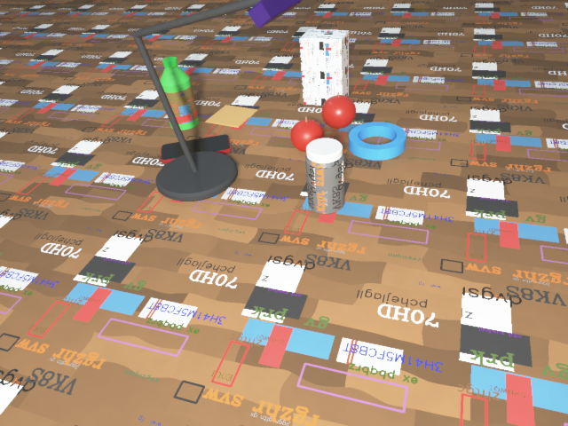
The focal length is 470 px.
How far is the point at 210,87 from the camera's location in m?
1.260

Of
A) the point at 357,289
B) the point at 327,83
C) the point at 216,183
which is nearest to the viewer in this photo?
the point at 357,289

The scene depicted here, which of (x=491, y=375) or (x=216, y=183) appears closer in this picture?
(x=491, y=375)

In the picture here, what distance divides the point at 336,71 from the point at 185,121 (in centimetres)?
35.7

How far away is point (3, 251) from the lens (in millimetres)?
784

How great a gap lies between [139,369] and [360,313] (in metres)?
0.288

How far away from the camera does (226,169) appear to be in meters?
0.894

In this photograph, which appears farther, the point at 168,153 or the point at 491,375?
the point at 168,153

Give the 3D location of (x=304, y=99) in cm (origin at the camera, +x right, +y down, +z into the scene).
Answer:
(5.0, -27.0, 112.1)

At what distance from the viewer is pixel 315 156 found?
720 mm

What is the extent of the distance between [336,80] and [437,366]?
2.314 ft

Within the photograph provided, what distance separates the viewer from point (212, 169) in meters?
0.899

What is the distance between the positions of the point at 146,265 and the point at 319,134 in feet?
1.362

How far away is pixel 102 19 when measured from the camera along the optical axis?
1.911m

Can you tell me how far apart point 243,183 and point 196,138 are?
22.6cm

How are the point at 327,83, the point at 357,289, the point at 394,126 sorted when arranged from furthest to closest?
the point at 327,83 > the point at 394,126 > the point at 357,289

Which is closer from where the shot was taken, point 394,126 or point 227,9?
point 227,9

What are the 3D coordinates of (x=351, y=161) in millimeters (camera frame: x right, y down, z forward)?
(132, -101, 912)

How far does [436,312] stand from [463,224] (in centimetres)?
19.2

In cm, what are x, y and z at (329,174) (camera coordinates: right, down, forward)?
(7.1, -6.0, 73.2)

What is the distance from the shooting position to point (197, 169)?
0.896 m

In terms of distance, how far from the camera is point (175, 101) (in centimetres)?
103.4

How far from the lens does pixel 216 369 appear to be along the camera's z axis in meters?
0.569
